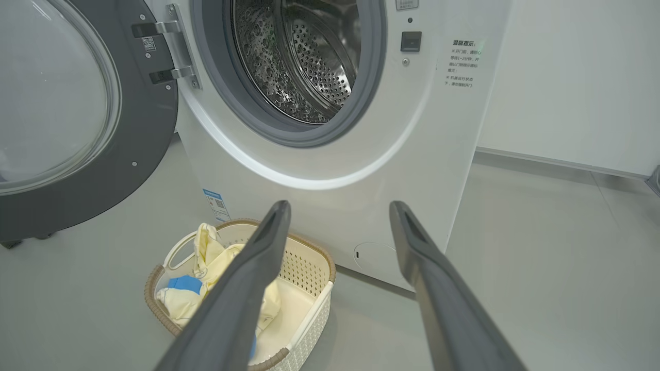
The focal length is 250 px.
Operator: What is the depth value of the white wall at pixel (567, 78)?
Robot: 66.7 cm
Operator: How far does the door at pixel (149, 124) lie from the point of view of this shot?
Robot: 42.7 cm
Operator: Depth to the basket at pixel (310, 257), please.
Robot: 47.5 cm
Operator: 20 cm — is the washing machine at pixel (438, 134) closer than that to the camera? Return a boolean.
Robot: false
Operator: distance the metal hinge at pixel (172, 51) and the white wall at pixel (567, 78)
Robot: 96.1 cm
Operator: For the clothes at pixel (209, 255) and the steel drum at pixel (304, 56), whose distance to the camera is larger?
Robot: the steel drum
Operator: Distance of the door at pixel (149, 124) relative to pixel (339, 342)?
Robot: 50.8 cm
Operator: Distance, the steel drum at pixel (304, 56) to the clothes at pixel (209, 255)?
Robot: 57.5 cm
